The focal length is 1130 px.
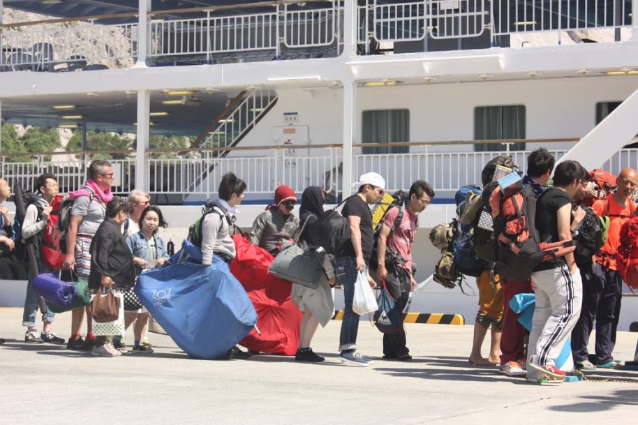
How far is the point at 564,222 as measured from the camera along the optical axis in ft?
27.8

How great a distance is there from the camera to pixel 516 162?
20.4 metres

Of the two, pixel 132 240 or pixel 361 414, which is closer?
pixel 361 414

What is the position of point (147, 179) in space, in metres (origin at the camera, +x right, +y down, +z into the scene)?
(-3.33, -0.65, 21.98)

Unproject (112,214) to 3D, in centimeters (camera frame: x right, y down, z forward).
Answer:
(-195, 2, 1067)

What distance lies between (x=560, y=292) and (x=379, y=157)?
40.7ft

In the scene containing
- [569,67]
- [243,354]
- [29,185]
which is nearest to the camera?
[243,354]

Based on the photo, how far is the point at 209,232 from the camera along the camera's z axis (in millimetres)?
10316

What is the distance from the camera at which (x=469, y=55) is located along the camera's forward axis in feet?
64.4

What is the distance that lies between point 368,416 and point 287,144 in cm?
1576

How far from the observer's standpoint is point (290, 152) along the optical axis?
22.4m

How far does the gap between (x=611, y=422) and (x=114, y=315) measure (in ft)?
16.9

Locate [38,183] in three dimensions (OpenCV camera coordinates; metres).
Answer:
(-3.00, -0.31, 12.09)

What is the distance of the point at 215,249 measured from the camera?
1048cm

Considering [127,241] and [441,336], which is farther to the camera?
[441,336]

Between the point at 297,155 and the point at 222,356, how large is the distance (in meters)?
12.4

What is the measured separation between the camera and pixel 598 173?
9877mm

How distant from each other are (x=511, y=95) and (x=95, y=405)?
1494cm

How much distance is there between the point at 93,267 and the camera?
1059 cm

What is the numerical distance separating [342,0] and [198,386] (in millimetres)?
15826

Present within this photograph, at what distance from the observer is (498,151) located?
2099 centimetres

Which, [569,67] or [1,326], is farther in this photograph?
[569,67]

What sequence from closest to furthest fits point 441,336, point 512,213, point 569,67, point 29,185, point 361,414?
point 361,414 → point 512,213 → point 441,336 → point 569,67 → point 29,185
